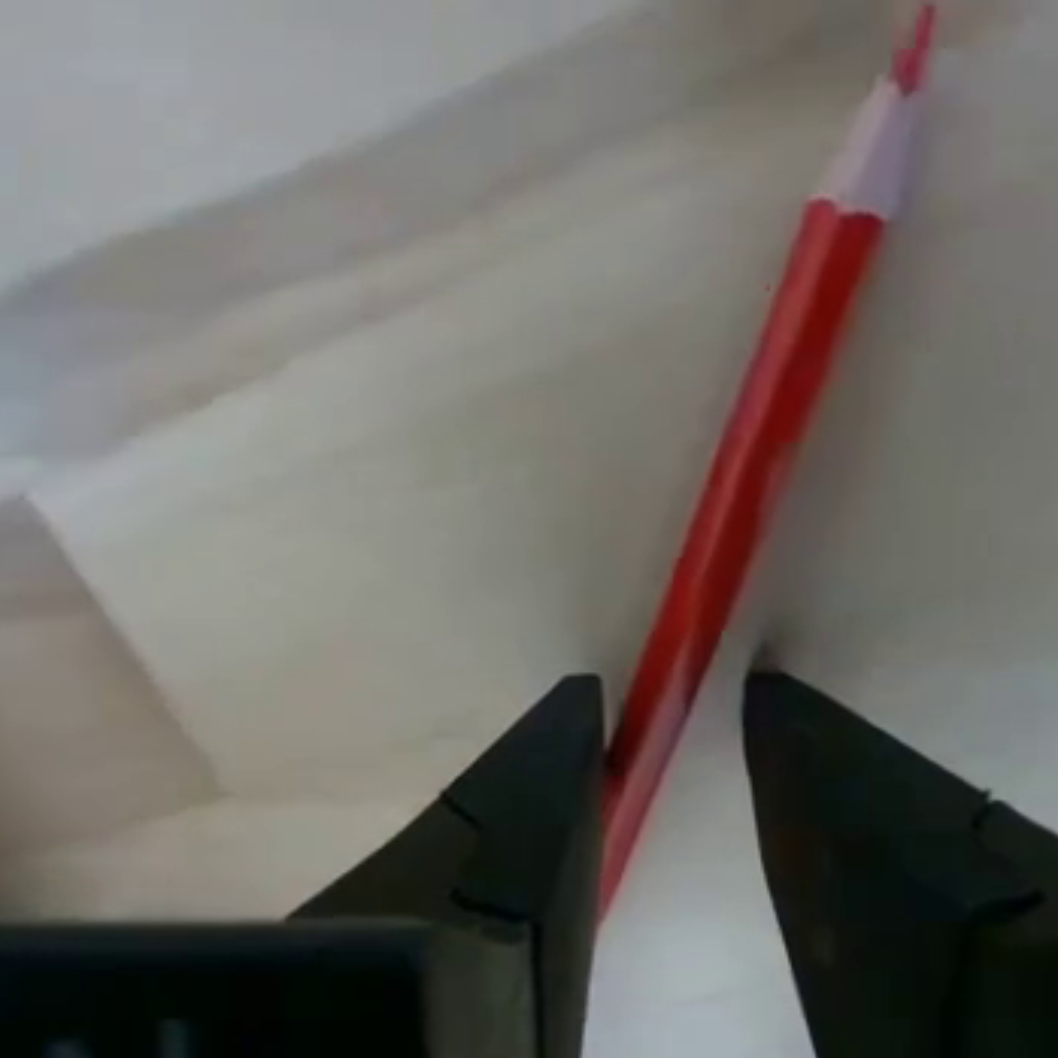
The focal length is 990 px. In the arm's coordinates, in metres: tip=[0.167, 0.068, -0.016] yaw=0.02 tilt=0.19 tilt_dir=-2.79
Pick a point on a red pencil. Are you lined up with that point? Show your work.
Red pencil: at (856, 201)
Going straight down, the gripper lands at: (675, 727)
Error right in the image ≈ 0.014 m
Error up in the image ≈ 0.056 m
Image right, in the arm's axes = (cos(yaw), sin(yaw)) = (cos(0.02), sin(0.02)) = (1.000, 0.020)
Image up, in the arm's axes = (-sin(yaw), cos(yaw)) = (-0.020, 1.000)
Move = error right × image right + error up × image up = 0.014 × (1.000, 0.020) + 0.056 × (-0.020, 1.000) = (0.013, 0.056) m
Target = tip + move = (0.167, 0.068) + (0.013, 0.056) = (0.180, 0.124) m
Distance to move = √(0.013² + 0.056²) = 0.057 m
Lined up (within 0.02 m)? 0.057 ≥ 0.02, so no
